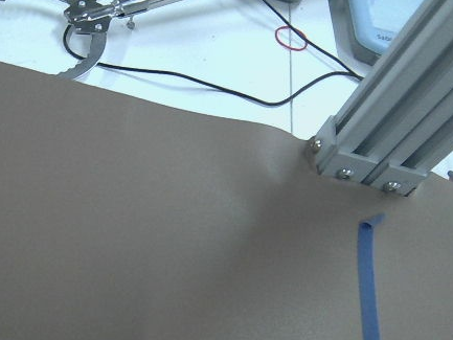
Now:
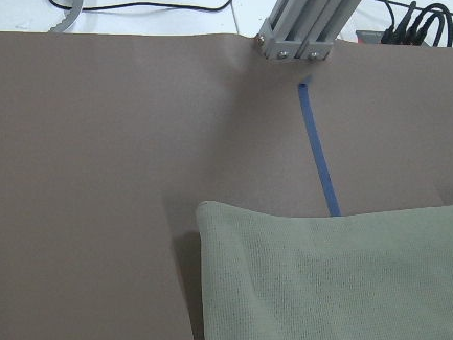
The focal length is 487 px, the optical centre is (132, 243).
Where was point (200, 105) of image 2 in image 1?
[199, 216]
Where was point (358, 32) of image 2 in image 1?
[452, 174]
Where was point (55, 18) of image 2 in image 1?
[63, 65]
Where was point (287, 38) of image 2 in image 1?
[356, 150]
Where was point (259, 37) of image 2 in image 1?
[315, 141]
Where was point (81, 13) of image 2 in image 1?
[95, 67]
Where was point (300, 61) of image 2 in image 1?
[370, 189]
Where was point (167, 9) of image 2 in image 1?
[208, 90]
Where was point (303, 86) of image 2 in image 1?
[368, 228]
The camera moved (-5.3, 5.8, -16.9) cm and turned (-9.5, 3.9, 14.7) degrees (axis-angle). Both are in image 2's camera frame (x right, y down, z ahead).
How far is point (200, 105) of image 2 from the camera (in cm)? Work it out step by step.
Match in image 1: (199, 216)
Lens distortion: small
Corrected for the turn = (199, 216) rotated by (9.5, -3.9, -14.7) degrees = (147, 122)
Parallax in x = 147 - 200 = -53 px
Pixels from centre = 147 - 132 = 15 px
Depth = (focal length · move right - pixels from centre · move ahead) / parallax = (487 · (-5.3) - 15 · (-16.9)) / (-53) = (-2581.1 - (-253.5)) / (-53) = -2327.6 / (-53) = 43.9 cm
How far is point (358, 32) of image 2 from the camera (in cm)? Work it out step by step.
Match in image 1: (452, 174)
Lens distortion: small
Corrected for the turn = (452, 174) rotated by (9.5, -3.9, -14.7) degrees = (383, 17)
Parallax in x = 383 - 358 = 25 px
Pixels from centre = 383 - 132 = 251 px
Depth = (focal length · move right - pixels from centre · move ahead) / parallax = (487 · (-5.3) - 251 · (-16.9)) / 25 = (-2581.1 - (-4241.9)) / 25 = 1660.8 / 25 = 66.4 cm
